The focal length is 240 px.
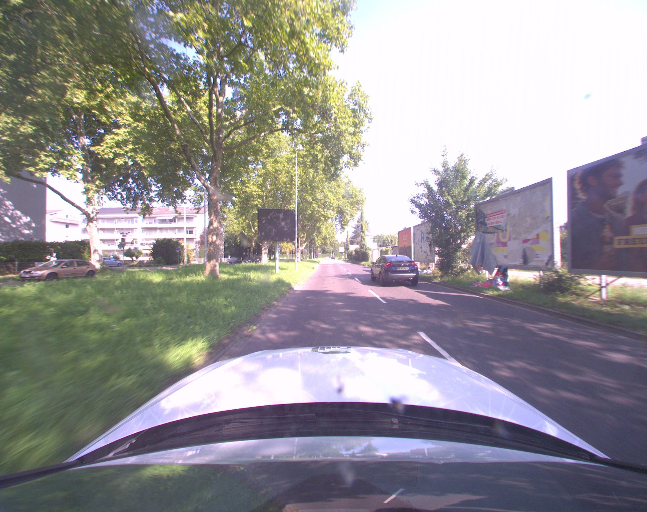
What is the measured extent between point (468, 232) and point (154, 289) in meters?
13.1

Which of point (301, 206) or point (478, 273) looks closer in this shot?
point (478, 273)

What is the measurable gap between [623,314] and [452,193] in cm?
779

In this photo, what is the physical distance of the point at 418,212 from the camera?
14.1m

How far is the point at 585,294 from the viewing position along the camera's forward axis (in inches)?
242

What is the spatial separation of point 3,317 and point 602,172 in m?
12.6

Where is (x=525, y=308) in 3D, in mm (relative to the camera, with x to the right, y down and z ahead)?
(5109, 1383, 6275)

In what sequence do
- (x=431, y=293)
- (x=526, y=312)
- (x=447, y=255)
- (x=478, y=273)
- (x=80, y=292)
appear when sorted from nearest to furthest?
(x=526, y=312) → (x=80, y=292) → (x=431, y=293) → (x=478, y=273) → (x=447, y=255)

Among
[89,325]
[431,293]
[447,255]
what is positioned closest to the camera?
[89,325]

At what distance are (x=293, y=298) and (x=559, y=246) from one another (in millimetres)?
8342

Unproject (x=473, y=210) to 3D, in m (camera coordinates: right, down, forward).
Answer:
(6.62, -1.96, 11.03)

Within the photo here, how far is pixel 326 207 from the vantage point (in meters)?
30.2

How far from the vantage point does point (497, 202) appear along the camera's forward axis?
31.0 ft

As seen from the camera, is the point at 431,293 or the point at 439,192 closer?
the point at 431,293

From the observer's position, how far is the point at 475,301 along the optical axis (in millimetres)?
7272

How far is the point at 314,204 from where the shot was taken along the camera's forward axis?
107 feet

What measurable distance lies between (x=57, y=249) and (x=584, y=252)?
35.9m

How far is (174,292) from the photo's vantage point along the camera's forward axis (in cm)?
678

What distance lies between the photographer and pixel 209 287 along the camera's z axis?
7767 millimetres

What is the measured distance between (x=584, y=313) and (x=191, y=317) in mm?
8125

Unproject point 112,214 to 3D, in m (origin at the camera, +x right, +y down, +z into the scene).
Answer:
(-56.29, -10.43, 63.21)

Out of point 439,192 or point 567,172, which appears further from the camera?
point 439,192

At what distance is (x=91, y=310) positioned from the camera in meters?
5.06
